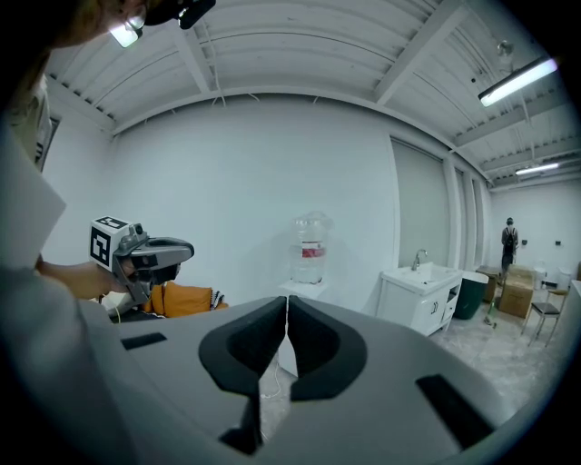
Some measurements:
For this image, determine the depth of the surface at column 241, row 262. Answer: The camera is 1170 millimetres from the surface at column 241, row 262.
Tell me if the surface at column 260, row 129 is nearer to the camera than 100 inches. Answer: Yes.
